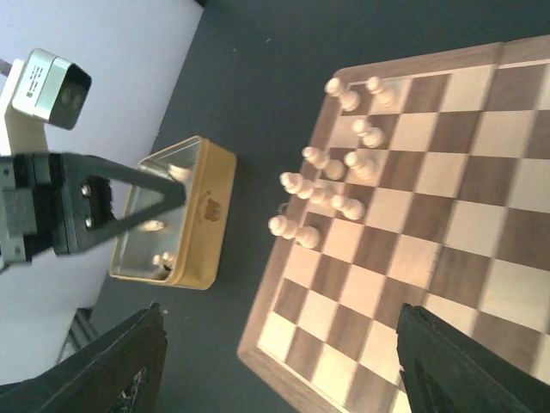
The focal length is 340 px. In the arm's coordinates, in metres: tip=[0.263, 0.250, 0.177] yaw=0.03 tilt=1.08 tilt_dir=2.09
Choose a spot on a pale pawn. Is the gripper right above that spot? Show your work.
Pale pawn: pixel (371, 135)
Going straight down, the gripper lands at: (449, 344)
Offset right in the picture ~ -0.021 m
Offset up in the picture ~ 0.151 m
Picture right, in the arm's axes = (cos(yaw), sin(yaw)) = (cos(0.03), sin(0.03)) = (1.000, 0.030)
Picture up, in the arm's axes = (-sin(yaw), cos(yaw)) = (-0.030, 1.000)
Move = offset right * picture right + offset up * picture up = -0.021 * (1.000, 0.030) + 0.151 * (-0.030, 1.000) = (-0.026, 0.150) m
Goal = tip + move = (0.263, 0.250) + (-0.026, 0.150) = (0.237, 0.400) m
Distance to move = sqrt((-0.026)**2 + 0.150**2) = 0.152 m
Lined up (within 0.02 m)? 0.152 >= 0.02, so no
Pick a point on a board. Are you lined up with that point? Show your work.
Board: pixel (451, 237)
Going straight down, the gripper lands at: (449, 344)
Offset right in the picture ~ 0.015 m
Offset up in the picture ~ 0.062 m
Picture right, in the arm's axes = (cos(yaw), sin(yaw)) = (cos(0.03), sin(0.03)) = (1.000, 0.030)
Picture up, in the arm's axes = (-sin(yaw), cos(yaw)) = (-0.030, 1.000)
Move = offset right * picture right + offset up * picture up = 0.015 * (1.000, 0.030) + 0.062 * (-0.030, 1.000) = (0.013, 0.062) m
Goal = tip + move = (0.263, 0.250) + (0.013, 0.062) = (0.276, 0.312) m
Distance to move = sqrt(0.013**2 + 0.062**2) = 0.063 m
Lined up (within 0.02 m)? 0.063 >= 0.02, so no
